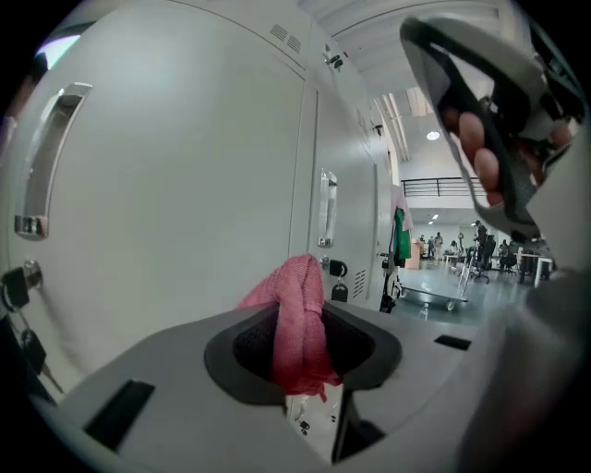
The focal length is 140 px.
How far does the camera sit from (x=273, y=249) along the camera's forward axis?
0.137 meters

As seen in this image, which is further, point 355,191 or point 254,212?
point 355,191

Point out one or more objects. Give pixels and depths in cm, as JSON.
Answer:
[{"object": "pink cloth", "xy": [298, 314], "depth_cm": 9.2}]

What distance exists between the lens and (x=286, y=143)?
0.139 m

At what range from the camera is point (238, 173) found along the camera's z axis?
106 millimetres

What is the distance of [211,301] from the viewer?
3.72 inches

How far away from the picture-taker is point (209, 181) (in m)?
0.090

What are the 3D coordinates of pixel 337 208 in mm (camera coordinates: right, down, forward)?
(65, -43, 219)

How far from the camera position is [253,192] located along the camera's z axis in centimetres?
11.7

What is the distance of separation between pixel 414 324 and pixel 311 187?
0.545 ft

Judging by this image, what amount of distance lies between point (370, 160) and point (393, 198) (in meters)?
1.068

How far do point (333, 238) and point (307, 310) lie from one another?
0.453 feet

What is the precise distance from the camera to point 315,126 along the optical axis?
0.564 feet

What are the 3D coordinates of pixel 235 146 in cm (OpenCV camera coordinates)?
(-5.2, -7.5, 10.1)

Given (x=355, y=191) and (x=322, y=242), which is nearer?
(x=322, y=242)

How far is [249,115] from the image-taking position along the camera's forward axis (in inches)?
4.11

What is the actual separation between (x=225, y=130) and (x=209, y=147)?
22 mm

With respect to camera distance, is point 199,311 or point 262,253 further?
point 262,253
